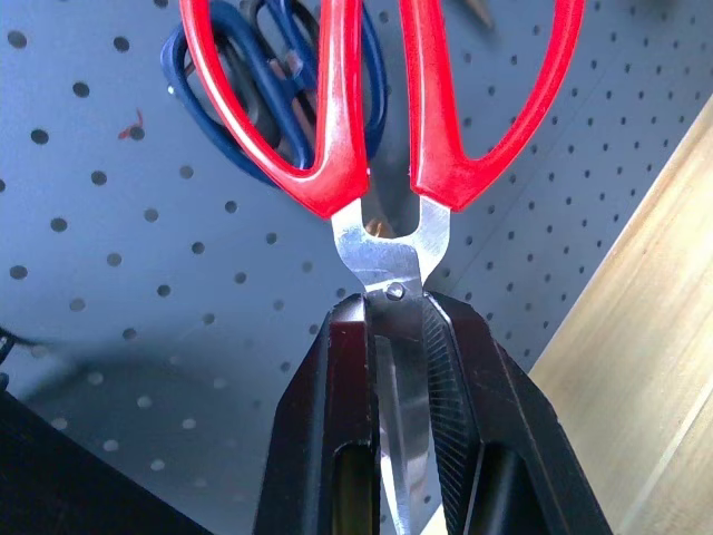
Q: Let me know whether the spot at pixel [248, 334] is farther from the camera than 3.9 inches. True or false?
A: True
Q: What is the depth value of the spot at pixel [564, 330]?
A: It's roughly 12.1 inches from the lens.
Q: So which is further, the spot at pixel [508, 90] or the spot at pixel [62, 154]?
A: Farther: the spot at pixel [508, 90]
Q: How long would a straight line from the spot at pixel [248, 334] to the spot at pixel [508, 90] be?
A: Somewhere around 7.9 inches.
